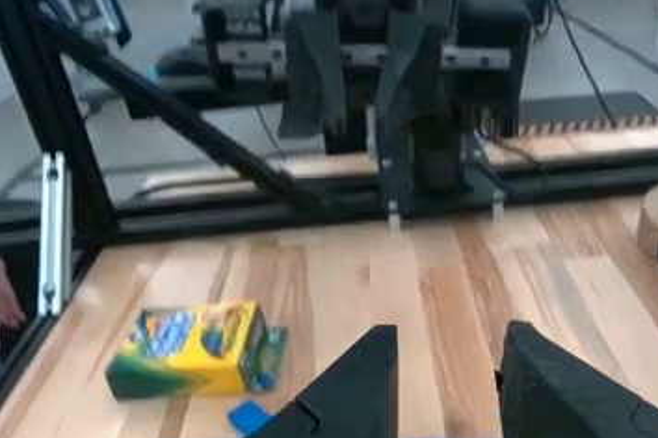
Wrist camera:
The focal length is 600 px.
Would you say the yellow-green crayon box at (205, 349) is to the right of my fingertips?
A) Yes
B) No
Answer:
B
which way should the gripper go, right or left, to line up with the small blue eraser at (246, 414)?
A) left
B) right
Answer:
A
